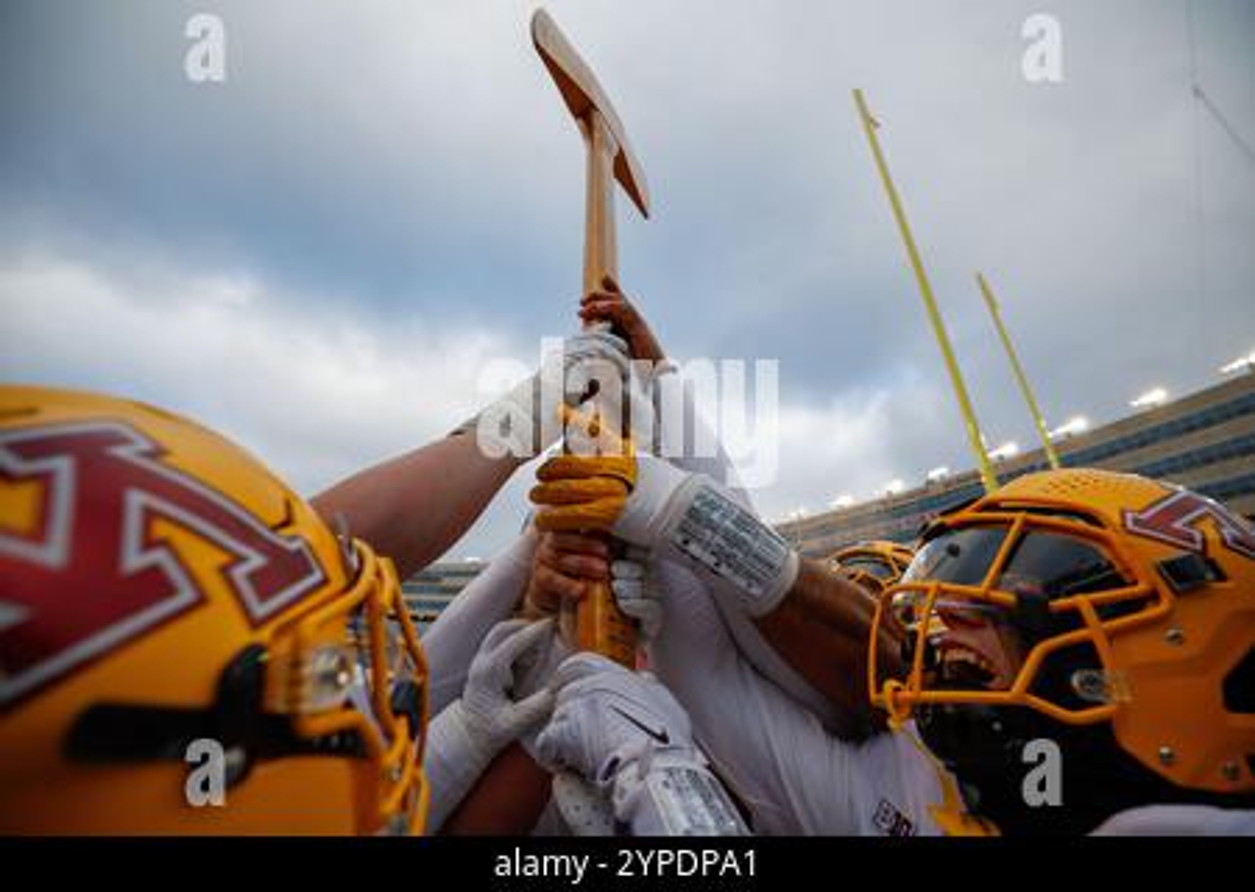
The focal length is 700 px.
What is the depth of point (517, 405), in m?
0.876
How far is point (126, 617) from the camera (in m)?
0.347
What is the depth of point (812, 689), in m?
0.717
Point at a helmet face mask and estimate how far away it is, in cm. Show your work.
Pixel: (1008, 614)
Edges: (874, 681), (1130, 570)
Size in the image = sqrt((1130 - 874)^2 + (681 - 570)^2) = 279 px
Actual size ≈ 24.4 cm
Distance = focal length * actual size / size in the image = 700 * 24.4 / 279 = 61.2 cm
